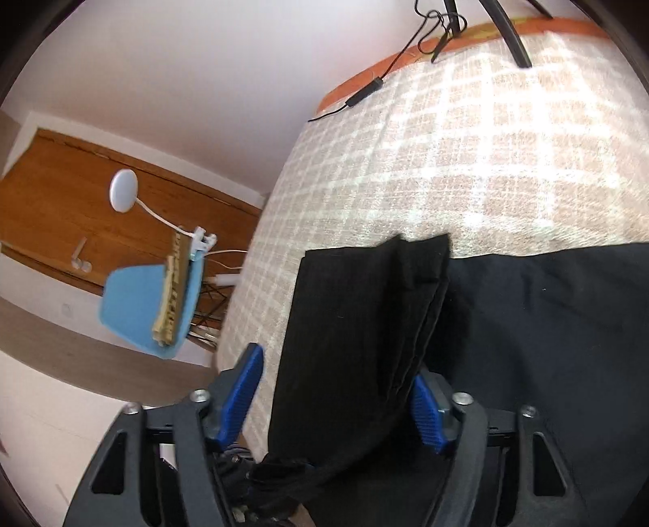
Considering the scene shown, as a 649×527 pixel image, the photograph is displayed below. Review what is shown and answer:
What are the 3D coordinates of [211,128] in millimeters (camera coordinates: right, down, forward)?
(-444, -593, 772)

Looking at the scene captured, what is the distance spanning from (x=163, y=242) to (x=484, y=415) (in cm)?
139.1

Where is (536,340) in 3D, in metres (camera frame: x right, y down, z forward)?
(0.096, 0.027, 0.083)

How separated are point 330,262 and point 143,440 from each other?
19.9 centimetres

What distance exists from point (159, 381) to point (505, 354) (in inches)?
58.66

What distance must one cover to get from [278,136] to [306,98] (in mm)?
276

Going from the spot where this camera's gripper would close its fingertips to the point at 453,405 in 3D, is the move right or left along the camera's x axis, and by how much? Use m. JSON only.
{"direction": "right", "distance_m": 0.044}

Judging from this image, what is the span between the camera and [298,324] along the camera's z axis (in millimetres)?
242

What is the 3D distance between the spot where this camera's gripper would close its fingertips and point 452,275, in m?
0.083

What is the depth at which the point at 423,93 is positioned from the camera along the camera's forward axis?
0.632 feet

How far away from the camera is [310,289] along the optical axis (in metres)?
0.241

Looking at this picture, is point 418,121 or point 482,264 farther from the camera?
point 418,121

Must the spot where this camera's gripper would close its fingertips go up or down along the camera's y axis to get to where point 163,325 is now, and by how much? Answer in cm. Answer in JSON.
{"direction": "down", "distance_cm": 9.2}

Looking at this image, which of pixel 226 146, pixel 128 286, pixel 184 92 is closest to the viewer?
pixel 184 92

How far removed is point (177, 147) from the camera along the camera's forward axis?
1.011 metres

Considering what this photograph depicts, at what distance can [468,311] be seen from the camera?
0.114m

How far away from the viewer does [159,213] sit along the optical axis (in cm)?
111.9

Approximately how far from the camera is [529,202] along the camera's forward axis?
10.2cm

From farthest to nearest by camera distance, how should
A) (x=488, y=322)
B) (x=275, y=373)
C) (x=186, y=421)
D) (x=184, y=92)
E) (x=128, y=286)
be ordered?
(x=128, y=286), (x=184, y=92), (x=275, y=373), (x=488, y=322), (x=186, y=421)

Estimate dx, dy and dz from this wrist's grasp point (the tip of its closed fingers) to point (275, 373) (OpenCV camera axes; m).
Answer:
(-0.055, 0.064, 0.125)

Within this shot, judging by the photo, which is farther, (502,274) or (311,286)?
(311,286)

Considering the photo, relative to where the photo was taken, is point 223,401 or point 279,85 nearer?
point 223,401

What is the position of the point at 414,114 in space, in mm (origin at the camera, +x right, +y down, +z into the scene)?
(87, -165, 196)

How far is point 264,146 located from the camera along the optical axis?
0.843 metres

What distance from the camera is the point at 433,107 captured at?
0.584ft

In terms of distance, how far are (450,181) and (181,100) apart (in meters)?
0.898

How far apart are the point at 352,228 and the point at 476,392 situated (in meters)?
0.170
